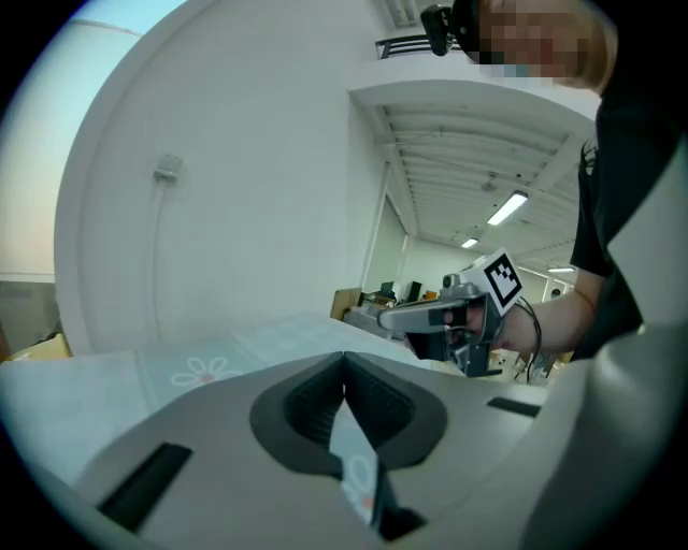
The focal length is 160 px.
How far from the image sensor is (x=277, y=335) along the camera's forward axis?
1.656 ft

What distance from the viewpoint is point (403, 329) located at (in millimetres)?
187

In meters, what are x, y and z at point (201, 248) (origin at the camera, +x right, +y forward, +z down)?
(-0.555, 0.503, -0.097)

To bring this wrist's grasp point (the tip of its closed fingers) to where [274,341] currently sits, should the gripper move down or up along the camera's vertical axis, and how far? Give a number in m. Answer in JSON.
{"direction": "down", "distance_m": 0.160}

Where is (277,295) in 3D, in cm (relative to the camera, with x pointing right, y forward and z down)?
(-40.4, 92.4, 13.3)

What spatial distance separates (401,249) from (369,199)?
3.251 metres

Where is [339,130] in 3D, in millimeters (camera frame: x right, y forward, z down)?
(-47, 980, -1074)

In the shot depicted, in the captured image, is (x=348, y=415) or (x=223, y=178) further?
(x=223, y=178)

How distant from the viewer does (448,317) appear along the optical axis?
0.170 metres

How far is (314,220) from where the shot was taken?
105.2 centimetres

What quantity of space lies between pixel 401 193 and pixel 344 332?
2855 millimetres

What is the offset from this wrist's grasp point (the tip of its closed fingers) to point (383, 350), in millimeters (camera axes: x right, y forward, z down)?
(132, 451, 233)

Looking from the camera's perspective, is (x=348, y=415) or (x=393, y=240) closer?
(x=348, y=415)

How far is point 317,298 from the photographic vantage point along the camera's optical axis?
1.307 metres

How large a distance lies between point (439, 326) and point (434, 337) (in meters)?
0.057

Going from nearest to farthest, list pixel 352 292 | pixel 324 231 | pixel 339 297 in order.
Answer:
pixel 324 231 < pixel 339 297 < pixel 352 292

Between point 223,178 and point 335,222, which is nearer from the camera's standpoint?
point 223,178

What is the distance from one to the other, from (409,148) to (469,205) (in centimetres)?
170.9

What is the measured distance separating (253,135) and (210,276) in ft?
2.095

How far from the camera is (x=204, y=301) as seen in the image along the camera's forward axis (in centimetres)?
54.8

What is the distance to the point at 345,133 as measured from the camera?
1056 mm

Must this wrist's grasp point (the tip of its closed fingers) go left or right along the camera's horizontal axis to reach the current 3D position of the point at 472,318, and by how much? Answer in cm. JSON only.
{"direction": "right", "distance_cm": 14.7}

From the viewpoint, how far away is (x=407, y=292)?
16.044 ft

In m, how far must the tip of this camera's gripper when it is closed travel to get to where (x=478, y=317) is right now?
0.162

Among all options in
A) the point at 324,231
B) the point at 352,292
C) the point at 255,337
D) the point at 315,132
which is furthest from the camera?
the point at 352,292

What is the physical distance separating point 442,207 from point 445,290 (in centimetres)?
369.2

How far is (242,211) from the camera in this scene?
615mm
